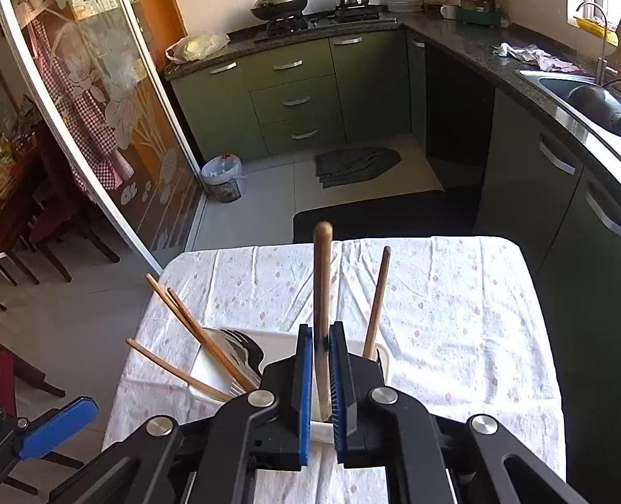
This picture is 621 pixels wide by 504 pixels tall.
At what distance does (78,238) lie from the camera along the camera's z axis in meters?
2.04

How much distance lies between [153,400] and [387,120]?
184.3 centimetres

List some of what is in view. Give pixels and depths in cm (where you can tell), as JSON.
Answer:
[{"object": "caddy", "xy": [212, 366], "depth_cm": 23.9}, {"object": "wooden-handled utensil", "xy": [322, 278]}]

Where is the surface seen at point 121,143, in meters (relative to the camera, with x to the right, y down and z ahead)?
(-0.788, -0.456, 1.126)

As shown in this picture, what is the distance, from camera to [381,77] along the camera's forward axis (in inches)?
61.21

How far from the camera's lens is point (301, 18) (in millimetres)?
1479

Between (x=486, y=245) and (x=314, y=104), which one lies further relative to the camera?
(x=314, y=104)

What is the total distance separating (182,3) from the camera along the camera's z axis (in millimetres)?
1545

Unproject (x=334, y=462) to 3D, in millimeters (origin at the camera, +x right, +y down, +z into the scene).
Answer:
(25, 227, 294)

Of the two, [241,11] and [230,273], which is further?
[241,11]

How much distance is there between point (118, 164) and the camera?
110.4 centimetres

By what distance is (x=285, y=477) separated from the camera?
0.956ft

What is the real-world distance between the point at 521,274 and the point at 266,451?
454 mm

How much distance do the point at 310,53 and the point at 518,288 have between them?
5.074 feet

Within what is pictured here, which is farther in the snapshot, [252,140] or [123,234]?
[252,140]

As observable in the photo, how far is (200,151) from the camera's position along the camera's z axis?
186.1 centimetres

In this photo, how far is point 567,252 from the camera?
569mm

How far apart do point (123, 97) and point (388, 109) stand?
4.623 feet
